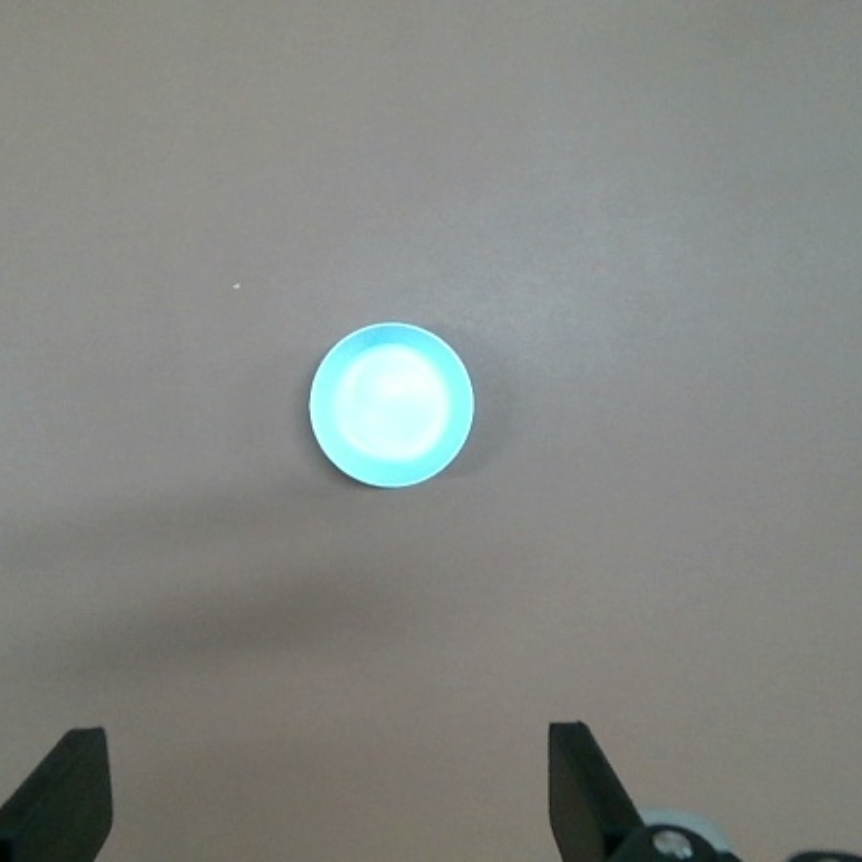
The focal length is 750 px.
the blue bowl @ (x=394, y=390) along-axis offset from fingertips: 17 in
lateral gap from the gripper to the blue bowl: right: 1 in
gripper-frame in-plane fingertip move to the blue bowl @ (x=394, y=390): right: 1 in, up: 3 in
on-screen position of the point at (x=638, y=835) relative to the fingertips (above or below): below
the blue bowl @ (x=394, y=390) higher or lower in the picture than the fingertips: higher
